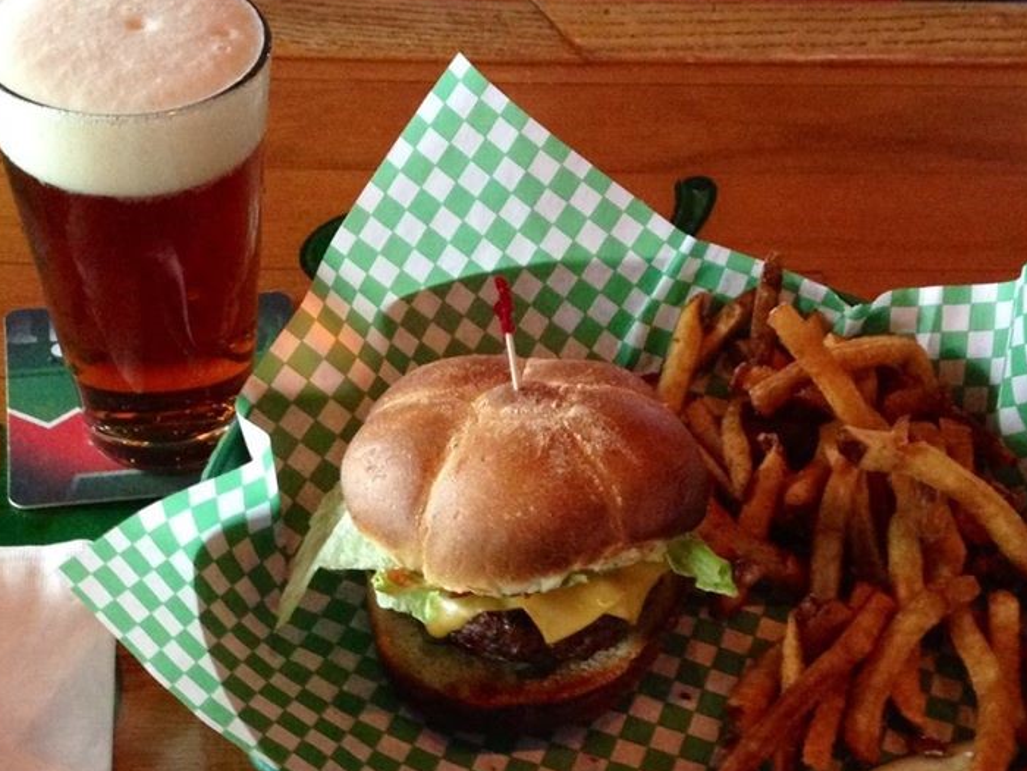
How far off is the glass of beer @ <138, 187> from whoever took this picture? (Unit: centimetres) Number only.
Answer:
59.8
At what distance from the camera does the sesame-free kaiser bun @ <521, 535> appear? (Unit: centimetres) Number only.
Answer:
58.3
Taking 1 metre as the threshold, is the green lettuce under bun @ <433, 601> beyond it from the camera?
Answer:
no
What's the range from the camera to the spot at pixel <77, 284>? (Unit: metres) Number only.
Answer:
0.629
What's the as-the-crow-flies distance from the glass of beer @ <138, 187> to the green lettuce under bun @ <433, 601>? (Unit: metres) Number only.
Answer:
0.139
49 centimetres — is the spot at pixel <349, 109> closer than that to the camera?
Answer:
no
